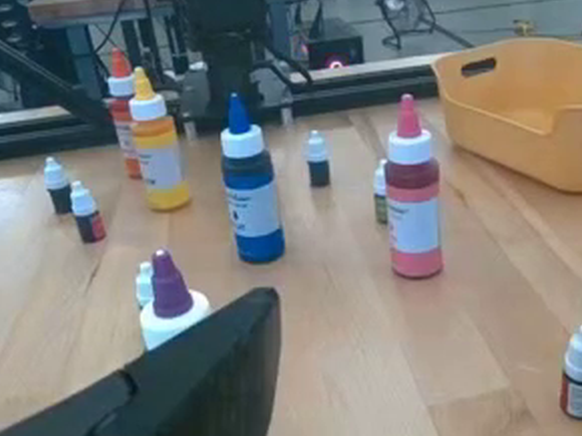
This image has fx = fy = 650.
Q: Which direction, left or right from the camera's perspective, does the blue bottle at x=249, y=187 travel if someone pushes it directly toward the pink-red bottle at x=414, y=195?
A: right
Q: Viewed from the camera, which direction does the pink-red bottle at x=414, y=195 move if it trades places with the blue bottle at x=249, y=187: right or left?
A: left
